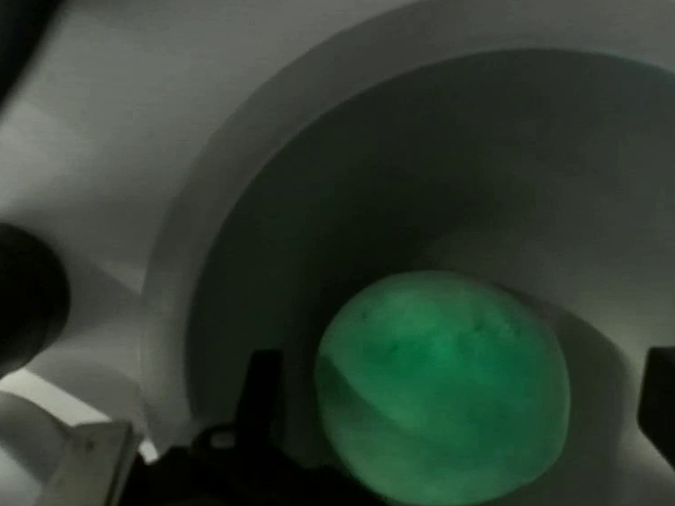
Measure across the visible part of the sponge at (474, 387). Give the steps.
Physical size ~ 5.6 cm
Edge pixels: (316, 395), (570, 383)
Size in pixels = sqrt((570 - 316)**2 + (395 - 383)**2) = 254 px
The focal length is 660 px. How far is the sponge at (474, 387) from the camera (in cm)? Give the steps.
Distance = focal length * physical size / size in pixels = 660 * 5.6 / 254 = 14.6 cm
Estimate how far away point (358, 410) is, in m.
0.145
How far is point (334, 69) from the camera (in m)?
0.130
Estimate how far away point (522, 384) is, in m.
0.140
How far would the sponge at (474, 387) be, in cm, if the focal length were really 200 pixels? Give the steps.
Distance = focal length * physical size / size in pixels = 200 * 5.6 / 254 = 4.4 cm
